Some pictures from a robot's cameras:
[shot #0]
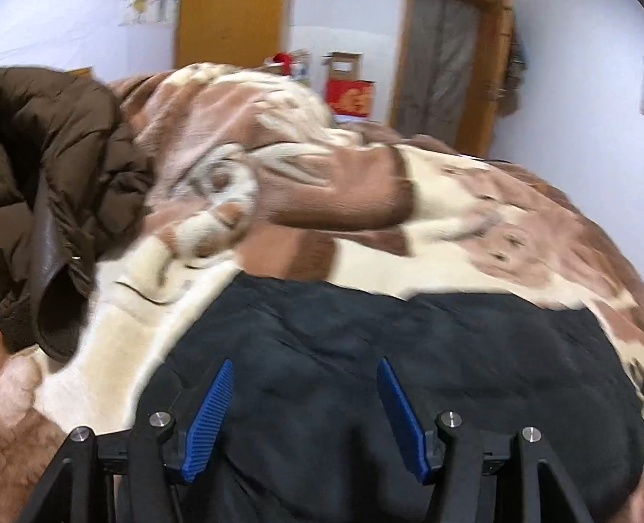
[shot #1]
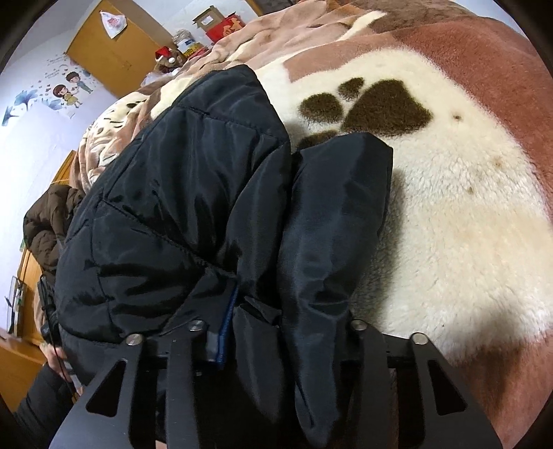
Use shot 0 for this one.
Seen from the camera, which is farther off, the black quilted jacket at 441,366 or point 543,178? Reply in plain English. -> Between the black quilted jacket at 441,366 and point 543,178, the greater distance from the camera belongs to point 543,178.
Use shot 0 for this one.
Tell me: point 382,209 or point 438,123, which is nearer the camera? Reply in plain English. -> Of point 382,209 and point 438,123, the shallower in depth is point 382,209.
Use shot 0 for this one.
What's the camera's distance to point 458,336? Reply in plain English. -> Measured from the camera, point 458,336 is 19.2 cm away.
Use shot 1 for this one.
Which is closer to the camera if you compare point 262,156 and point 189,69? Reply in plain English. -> Looking at point 262,156 and point 189,69, what sits nearer the lens is point 262,156.
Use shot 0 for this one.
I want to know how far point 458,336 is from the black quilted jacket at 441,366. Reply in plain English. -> As the crow flies, point 458,336 to the black quilted jacket at 441,366 is 3.3 cm.
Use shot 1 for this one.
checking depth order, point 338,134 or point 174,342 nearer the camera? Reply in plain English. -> Depth-wise, of point 338,134 and point 174,342, the nearer is point 174,342.
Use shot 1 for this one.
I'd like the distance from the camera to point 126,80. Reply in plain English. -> In camera coordinates, point 126,80 has a depth of 142.9 cm.
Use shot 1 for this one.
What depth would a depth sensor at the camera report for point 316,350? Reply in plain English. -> Point 316,350 sits 6.6 cm from the camera.
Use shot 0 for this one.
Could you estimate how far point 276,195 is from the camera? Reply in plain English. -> Point 276,195 lies at roughly 45.7 cm from the camera.
